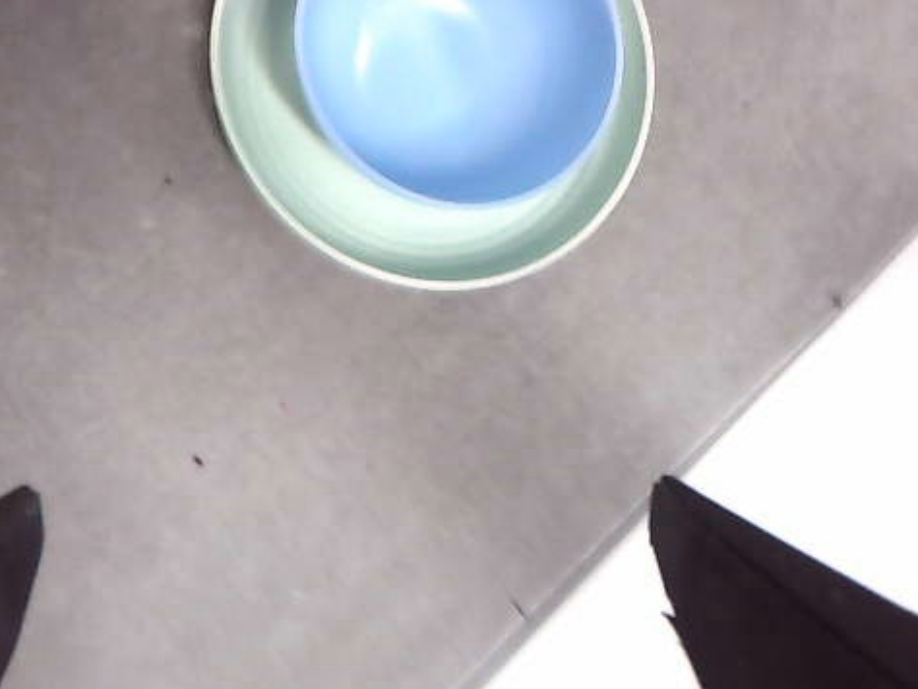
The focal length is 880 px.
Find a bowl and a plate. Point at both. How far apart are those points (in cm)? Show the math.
Bowl: at (458, 33), depth ≈ 40.9 cm
Plate: at (297, 169), depth ≈ 38.9 cm
Gap across the image ≈ 9.9 cm
Depth gap = 40.9 - 38.9 = 2.0 cm
Distance = √(gap across the image² + depth gap²) = √(9.9² + 2.0²) = 10.1 cm
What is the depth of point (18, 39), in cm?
38.1
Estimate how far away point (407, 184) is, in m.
0.376
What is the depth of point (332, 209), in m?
0.390
